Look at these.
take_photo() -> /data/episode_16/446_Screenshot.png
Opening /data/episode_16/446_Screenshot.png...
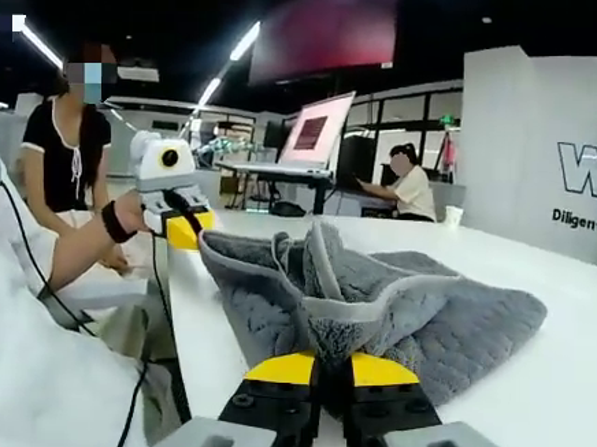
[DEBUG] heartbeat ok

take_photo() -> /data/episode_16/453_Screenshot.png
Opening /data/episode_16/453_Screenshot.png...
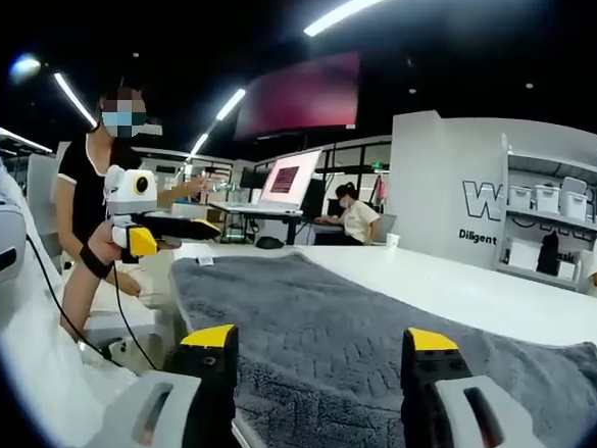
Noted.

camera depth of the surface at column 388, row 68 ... 74.9 inches
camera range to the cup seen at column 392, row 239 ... 40.6 inches
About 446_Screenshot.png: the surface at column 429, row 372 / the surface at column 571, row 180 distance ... 110.7 inches
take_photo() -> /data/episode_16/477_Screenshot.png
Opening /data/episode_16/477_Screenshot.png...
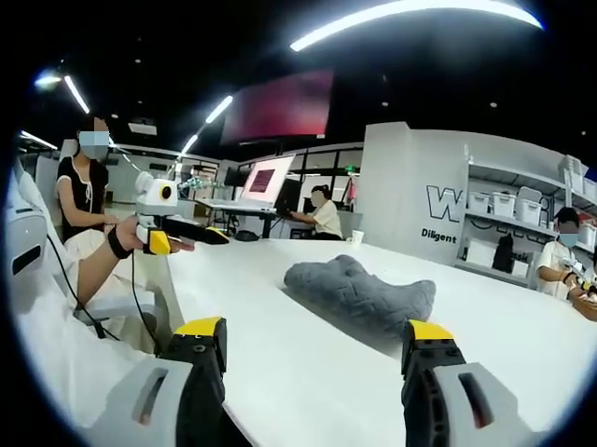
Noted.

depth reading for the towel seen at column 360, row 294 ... 9.8 inches
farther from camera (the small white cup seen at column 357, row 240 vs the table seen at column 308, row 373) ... the small white cup
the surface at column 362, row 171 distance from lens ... 115.4 inches
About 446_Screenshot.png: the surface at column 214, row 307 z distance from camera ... 9.1 inches
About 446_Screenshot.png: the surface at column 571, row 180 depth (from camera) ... 65.9 inches
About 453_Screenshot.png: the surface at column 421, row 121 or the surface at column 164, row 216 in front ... the surface at column 164, row 216
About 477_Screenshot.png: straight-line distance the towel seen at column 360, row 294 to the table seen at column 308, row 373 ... 5.1 inches
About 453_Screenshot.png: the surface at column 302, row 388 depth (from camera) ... 5.0 inches
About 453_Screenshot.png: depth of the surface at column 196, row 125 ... 166.7 inches
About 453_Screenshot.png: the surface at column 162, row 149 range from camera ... 196.3 inches
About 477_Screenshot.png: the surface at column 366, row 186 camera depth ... 113.8 inches
